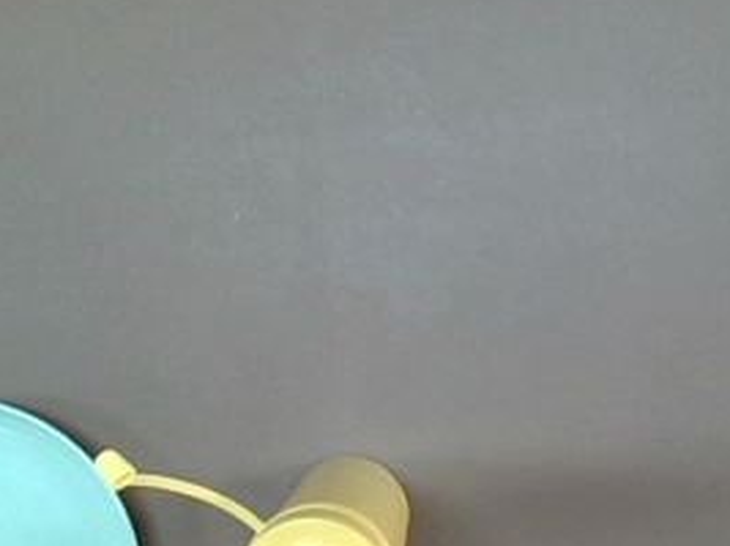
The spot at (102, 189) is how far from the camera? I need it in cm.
58.6 cm
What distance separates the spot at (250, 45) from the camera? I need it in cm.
57.9 cm
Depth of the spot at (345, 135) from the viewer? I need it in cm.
57.3 cm
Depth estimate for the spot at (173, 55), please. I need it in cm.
58.4 cm
